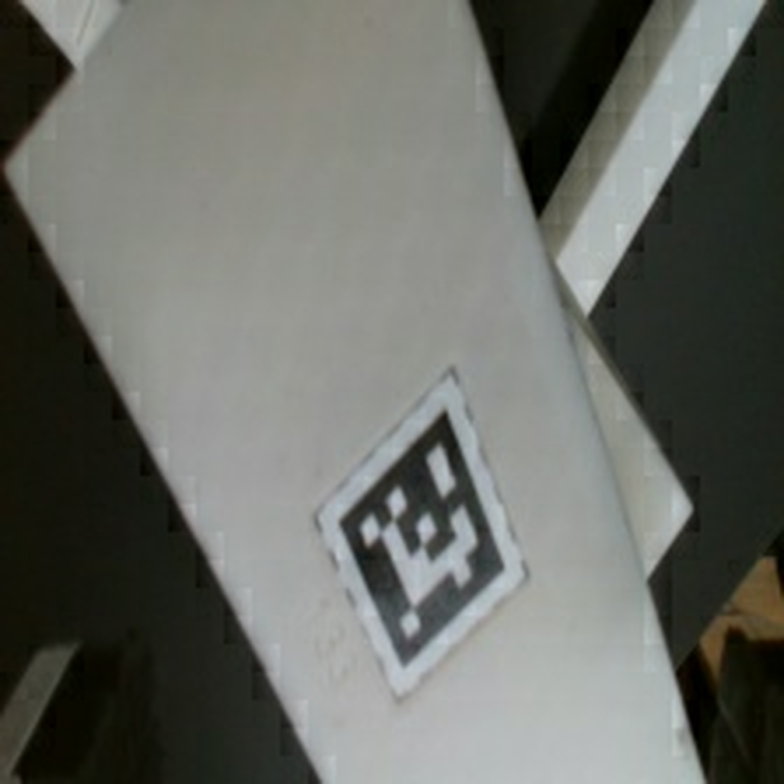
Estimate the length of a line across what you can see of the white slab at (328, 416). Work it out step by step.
Physical span: about 6.1 cm
Opposite edges: (164, 468), (568, 342)
Apparent span = sqrt((568 - 164)^2 + (468 - 342)^2) = 423 px
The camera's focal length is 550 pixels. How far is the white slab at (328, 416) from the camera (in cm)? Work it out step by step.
Distance from the camera = focal length * physical span / apparent span = 550 * 6.1 / 423 = 7.9 cm
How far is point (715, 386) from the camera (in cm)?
27.5
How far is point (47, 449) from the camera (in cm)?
25.8
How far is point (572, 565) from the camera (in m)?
0.089
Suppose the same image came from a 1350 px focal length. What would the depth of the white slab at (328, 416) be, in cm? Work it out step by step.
Distance from the camera = focal length * physical span / apparent span = 1350 * 6.1 / 423 = 19.5 cm
